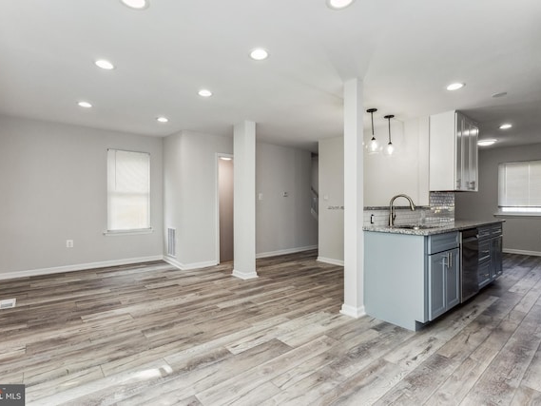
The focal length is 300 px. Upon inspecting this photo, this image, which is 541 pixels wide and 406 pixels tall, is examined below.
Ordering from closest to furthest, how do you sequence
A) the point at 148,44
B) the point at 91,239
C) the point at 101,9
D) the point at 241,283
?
1. the point at 101,9
2. the point at 148,44
3. the point at 241,283
4. the point at 91,239

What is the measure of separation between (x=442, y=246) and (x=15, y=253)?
5.66 metres

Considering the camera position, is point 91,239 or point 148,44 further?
point 91,239

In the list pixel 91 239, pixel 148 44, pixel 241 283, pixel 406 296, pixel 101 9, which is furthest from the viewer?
pixel 91 239

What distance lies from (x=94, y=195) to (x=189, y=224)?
1683mm

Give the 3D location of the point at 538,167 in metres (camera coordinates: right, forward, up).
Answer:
(5.54, 6.33, 0.73)

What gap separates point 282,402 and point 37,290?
12.2 ft

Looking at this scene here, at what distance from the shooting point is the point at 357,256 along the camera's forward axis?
306 centimetres

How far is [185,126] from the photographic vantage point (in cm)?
488

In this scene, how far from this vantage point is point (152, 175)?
18.5 feet

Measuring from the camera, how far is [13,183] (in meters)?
4.35

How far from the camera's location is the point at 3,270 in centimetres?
429

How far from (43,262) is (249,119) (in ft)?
12.8

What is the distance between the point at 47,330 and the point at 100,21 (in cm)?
262

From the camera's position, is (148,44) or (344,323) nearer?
(148,44)

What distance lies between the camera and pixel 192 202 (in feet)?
17.0

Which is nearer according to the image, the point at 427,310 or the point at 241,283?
the point at 427,310

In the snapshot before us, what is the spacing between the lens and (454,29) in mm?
2152

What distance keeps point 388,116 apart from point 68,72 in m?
3.87

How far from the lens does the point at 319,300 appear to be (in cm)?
352

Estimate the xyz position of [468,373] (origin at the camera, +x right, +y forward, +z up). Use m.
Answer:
(1.34, 2.07, -1.16)

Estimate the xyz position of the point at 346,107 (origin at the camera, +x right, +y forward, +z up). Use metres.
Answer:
(0.78, 3.09, 0.98)

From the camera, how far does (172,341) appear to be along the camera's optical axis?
97.4 inches
